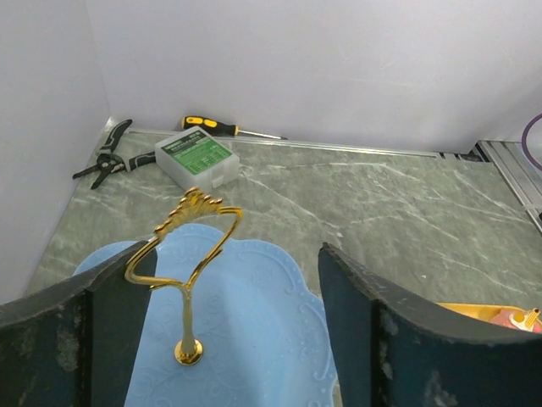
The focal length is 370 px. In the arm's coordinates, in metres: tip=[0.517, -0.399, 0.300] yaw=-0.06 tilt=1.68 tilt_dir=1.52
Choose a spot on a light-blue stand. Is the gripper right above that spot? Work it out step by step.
Light-blue stand: at (268, 309)
Spot straight below the gripper: (232, 330)
Offset right in the picture ≈ 0.020 m
Offset up in the picture ≈ 0.013 m
Picture right, in the arm's axes = (cos(yaw), sin(yaw)) = (cos(-0.06), sin(-0.06)) = (0.998, -0.060)
Picture up, in the arm's axes = (-sin(yaw), cos(yaw)) = (0.060, 0.998)
Move = offset right × picture right + offset up × picture up = 0.020 × (0.998, -0.060) + 0.013 × (0.060, 0.998) = (0.021, 0.012) m
Goal = tip + move = (0.517, -0.399) + (0.021, 0.012) = (0.538, -0.387) m
Length of the move = √(0.021² + 0.012²) = 0.024 m
Lined up (within 0.02 m)? 0.024 ≥ 0.02, so no
